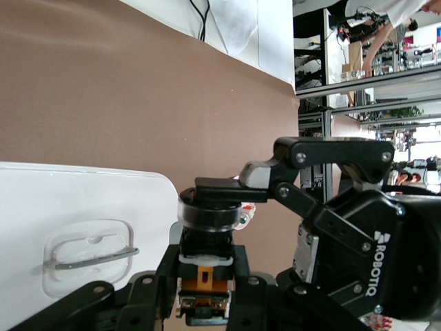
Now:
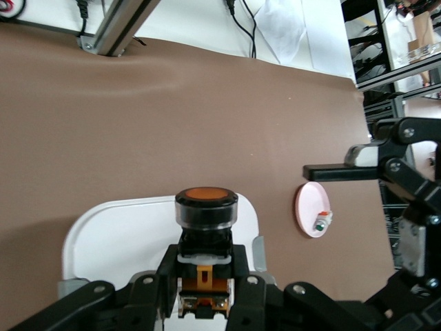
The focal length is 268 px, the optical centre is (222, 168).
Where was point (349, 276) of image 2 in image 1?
[262, 268]
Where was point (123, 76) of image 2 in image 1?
[43, 19]
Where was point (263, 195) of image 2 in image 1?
[191, 182]
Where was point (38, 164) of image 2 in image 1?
out of view
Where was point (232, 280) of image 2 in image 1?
moved
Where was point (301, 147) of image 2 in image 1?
[236, 140]
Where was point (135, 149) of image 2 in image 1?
[48, 109]
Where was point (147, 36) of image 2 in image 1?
out of view
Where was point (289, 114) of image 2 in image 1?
[228, 106]
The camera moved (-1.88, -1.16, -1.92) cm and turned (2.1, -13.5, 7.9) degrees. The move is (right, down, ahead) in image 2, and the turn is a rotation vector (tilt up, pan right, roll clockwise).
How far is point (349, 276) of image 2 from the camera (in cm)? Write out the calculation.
In image 1: (262, 268)
Lens distortion: small
Corrected for the turn = (262, 268) rotated by (-2.1, 13.5, -7.9) degrees = (347, 276)
Disparity in x = 347 − 349 = -2 px, too small to triangulate
Depth ≈ 100.2 cm
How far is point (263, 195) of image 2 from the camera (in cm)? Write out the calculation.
In image 1: (191, 182)
Lens distortion: small
Corrected for the turn = (191, 182) rotated by (-2.1, 13.5, -7.9) degrees = (257, 192)
Disparity in x = 257 − 263 = -6 px, too small to triangulate
Depth ≈ 75.9 cm
